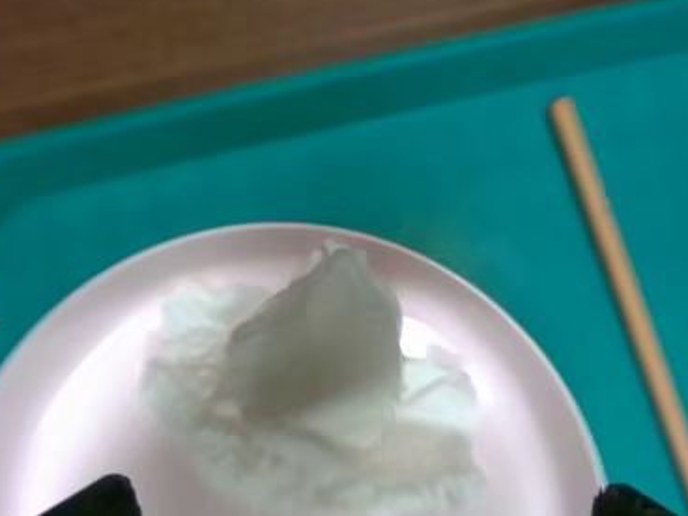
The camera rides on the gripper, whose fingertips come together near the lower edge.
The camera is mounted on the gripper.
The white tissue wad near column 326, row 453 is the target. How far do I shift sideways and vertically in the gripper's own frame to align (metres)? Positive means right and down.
-0.012, 0.049
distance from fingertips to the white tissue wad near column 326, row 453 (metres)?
0.086
